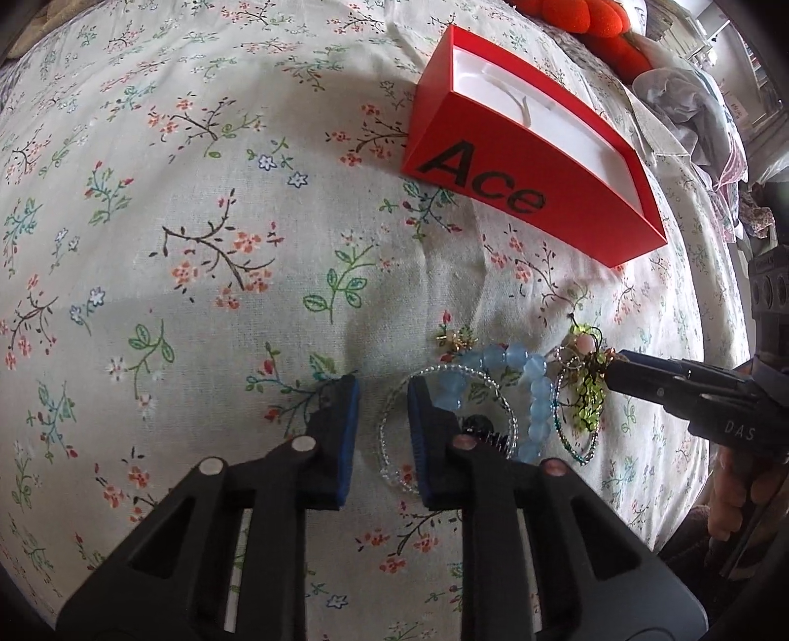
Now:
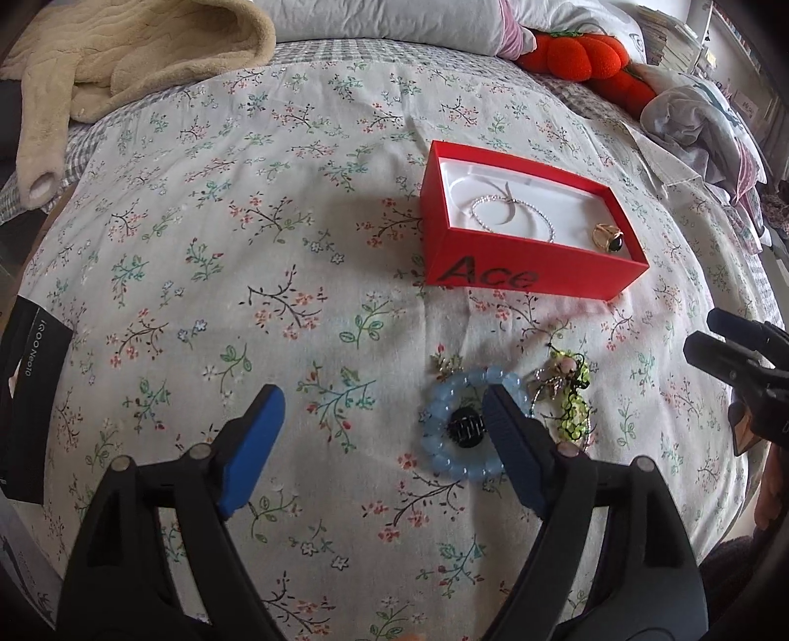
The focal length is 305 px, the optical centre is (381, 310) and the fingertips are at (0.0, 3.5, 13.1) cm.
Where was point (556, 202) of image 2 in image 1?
[575, 139]
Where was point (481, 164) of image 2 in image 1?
[497, 65]
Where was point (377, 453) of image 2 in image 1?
[369, 469]
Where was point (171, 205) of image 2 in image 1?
[77, 124]
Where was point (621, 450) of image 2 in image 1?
[624, 437]
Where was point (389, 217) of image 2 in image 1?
[372, 128]
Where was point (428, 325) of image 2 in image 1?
[431, 285]
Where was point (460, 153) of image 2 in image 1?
[475, 44]
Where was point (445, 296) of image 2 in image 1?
[452, 241]
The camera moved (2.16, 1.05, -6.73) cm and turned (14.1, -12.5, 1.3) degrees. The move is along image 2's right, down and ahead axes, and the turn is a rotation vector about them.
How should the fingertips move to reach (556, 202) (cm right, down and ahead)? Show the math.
In image 1: (575, 139)
Lens distortion: too large to triangulate
Depth by eye ≈ 21.0 cm
Right of the camera ≈ 14.6 cm
Down from the camera ≈ -9.0 cm
Offset = (right, down, depth) - fingertips = (14.6, -9.0, 21.0) - (0.0, 3.5, 13.1) = (14.6, -12.5, 7.9) cm
Would closing now pinch that exact spot? no
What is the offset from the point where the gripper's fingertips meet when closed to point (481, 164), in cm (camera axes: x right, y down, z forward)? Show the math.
In image 1: (497, 65)
Lens distortion: too large to triangulate
Depth by eye ≈ 20.9 cm
Right of the camera ≈ 7.8 cm
Down from the camera ≈ -11.4 cm
Offset = (right, down, depth) - fingertips = (7.8, -11.4, 20.9) - (0.0, 3.5, 13.1) = (7.8, -14.9, 7.8) cm
Would closing now pinch that exact spot? no
